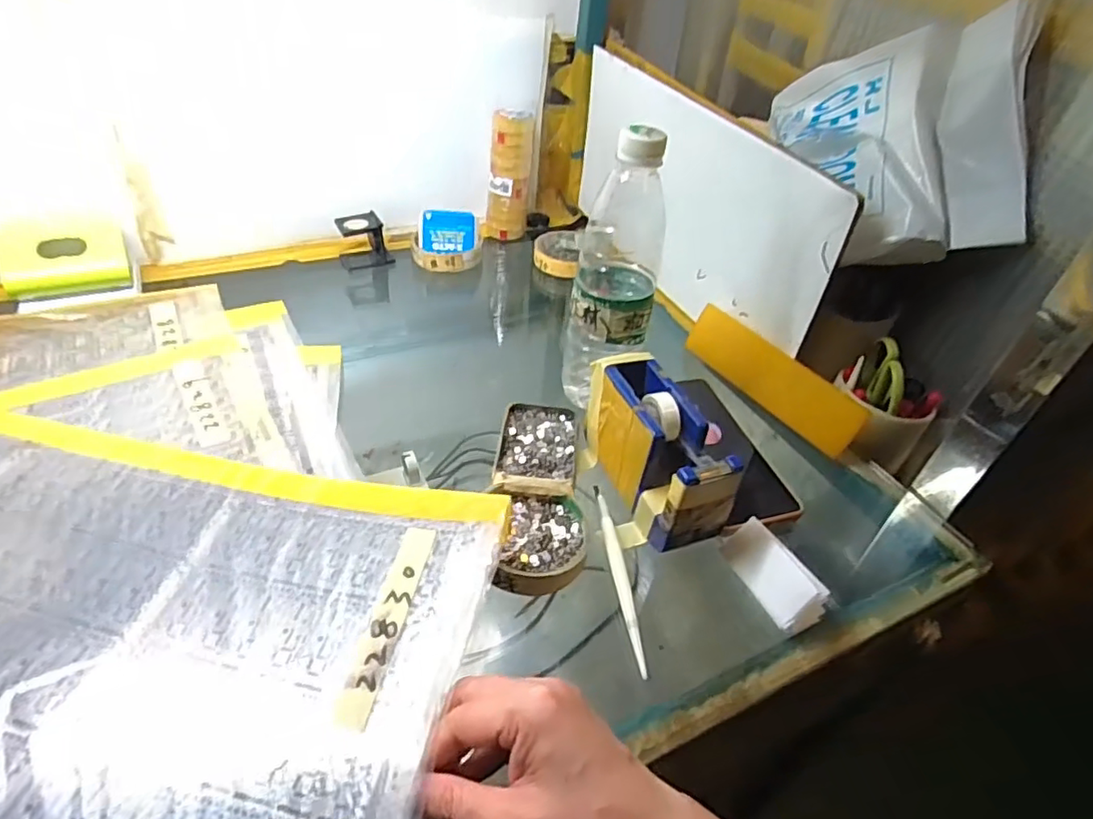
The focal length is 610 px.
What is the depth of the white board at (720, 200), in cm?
63.3
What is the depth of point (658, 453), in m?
0.408
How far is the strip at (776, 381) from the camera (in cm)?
55.6
